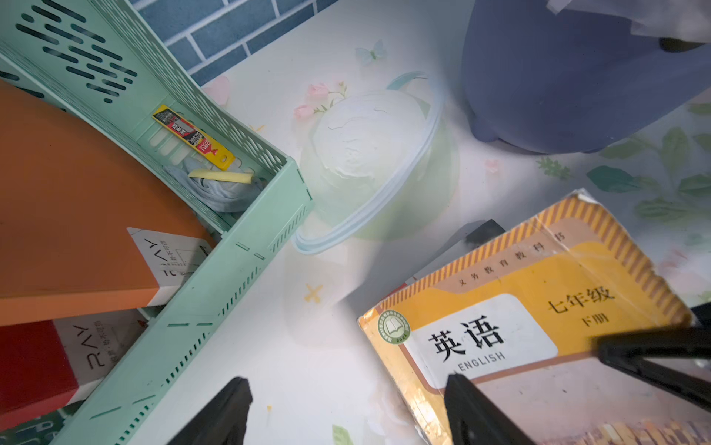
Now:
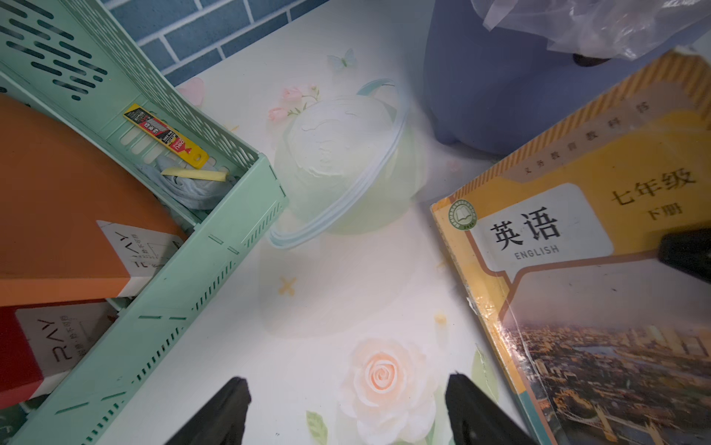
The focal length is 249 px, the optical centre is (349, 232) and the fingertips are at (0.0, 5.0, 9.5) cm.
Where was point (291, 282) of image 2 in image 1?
[316, 290]
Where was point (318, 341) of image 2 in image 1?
[344, 352]
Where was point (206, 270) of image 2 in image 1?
[233, 276]
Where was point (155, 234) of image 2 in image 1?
[182, 240]
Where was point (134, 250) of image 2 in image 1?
[163, 258]
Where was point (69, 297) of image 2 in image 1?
[102, 309]
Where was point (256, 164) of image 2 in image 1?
[284, 169]
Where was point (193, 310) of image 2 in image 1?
[220, 315]
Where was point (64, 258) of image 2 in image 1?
[96, 270]
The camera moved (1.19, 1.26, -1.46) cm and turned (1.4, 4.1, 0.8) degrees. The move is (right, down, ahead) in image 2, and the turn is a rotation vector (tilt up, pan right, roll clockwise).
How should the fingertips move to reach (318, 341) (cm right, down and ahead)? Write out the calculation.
Same point in image 1: (344, 352)
Lens distortion: small
Corrected for the turn = (344, 352) rotated by (-1.4, -4.1, -0.8) degrees = (328, 360)
Parallax in y = 360 - 341 = 19 px
Pixels from centre = 360 - 232 = 128 px
Depth = (focal length * move down - pixels from centre * move ahead) / parallax = (249 * 1.26 - 128 * (-1.46)) / 19 = (313.74 - (-186.88)) / 19 = 500.62 / 19 = 26.3 cm
Right of the camera ~ -3.3 cm
Down from the camera ~ 10.8 cm
From the fingertips = (right, down, depth) - fingertips = (-3.3, 10.8, 26.3) - (0.0, 5.0, 9.5) = (-3.3, 5.8, 16.8) cm
Would the fingertips close on that exact spot? no
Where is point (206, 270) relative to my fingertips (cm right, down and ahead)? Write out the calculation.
Same point in image 1: (233, 276)
Lens distortion: small
Corrected for the turn = (233, 276) rotated by (-1.4, -4.1, -0.8) degrees = (211, 286)
Parallax in y = 286 - 270 = 16 px
Pixels from centre = 286 - 232 = 54 px
Depth = (focal length * move down - pixels from centre * move ahead) / parallax = (249 * 1.26 - 54 * (-1.46)) / 16 = (313.74 - (-78.84)) / 16 = 392.58 / 16 = 24.5 cm
Right of the camera ~ -14.0 cm
Down from the camera ~ 3.5 cm
From the fingertips = (right, down, depth) - fingertips = (-14.0, 3.5, 24.5) - (0.0, 5.0, 9.5) = (-14.0, -1.5, 15.0) cm
Would the fingertips close on that exact spot? no
